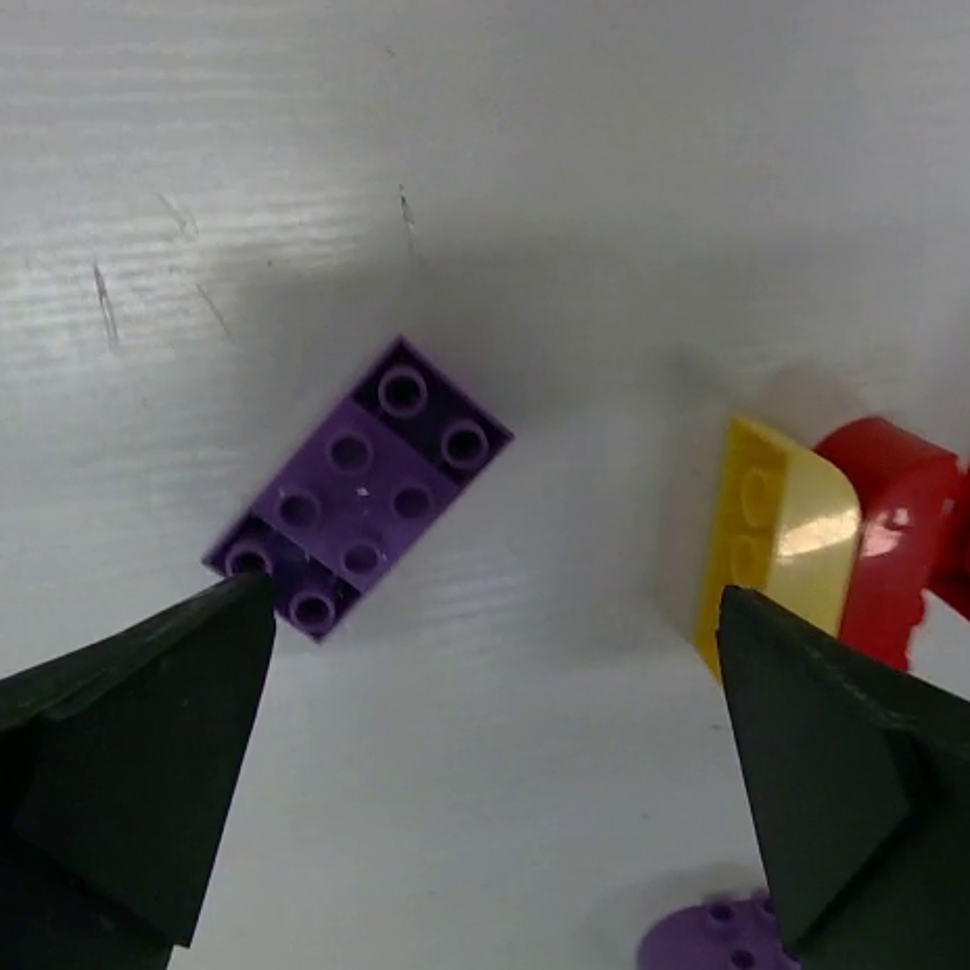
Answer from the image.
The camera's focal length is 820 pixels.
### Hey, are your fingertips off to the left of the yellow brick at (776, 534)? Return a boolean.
true

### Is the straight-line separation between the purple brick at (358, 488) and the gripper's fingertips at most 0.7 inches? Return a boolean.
false

